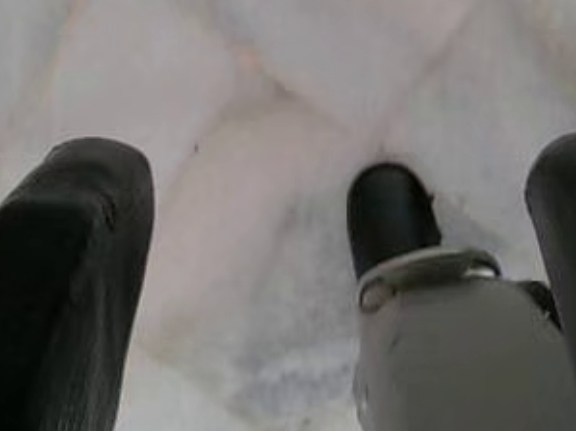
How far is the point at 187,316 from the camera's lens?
25.97 inches

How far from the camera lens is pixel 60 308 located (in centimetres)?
6.4

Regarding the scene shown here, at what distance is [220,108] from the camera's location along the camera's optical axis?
637mm

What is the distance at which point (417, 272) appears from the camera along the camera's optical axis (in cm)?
35.1

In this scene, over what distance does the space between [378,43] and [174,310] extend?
27.6 centimetres

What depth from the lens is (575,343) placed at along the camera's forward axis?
9.5cm

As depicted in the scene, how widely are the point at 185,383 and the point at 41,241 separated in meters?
0.615

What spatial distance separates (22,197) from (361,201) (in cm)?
54.5

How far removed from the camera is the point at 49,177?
0.083 m

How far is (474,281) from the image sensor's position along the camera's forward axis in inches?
13.19

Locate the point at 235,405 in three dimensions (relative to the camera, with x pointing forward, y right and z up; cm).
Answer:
(66.6, -4.2, -15.5)

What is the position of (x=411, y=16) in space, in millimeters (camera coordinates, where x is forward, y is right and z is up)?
(617, 100, 160)

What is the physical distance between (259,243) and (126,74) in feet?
0.581

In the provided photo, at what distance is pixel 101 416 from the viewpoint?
7.9 cm

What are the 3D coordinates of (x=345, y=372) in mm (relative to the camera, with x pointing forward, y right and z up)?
(655, 48, -127)

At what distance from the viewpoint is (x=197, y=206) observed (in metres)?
0.648

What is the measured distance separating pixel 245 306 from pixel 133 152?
0.565 m

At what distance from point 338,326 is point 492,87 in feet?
0.754
